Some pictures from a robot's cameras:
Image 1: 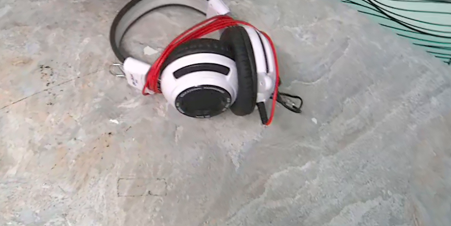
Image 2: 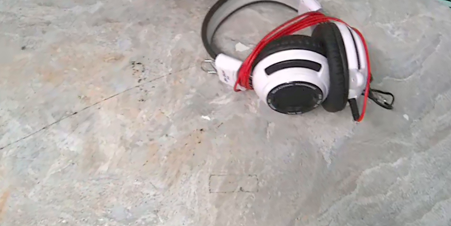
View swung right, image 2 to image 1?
Yes.
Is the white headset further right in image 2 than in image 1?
Yes.
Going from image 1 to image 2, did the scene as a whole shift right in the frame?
Yes.
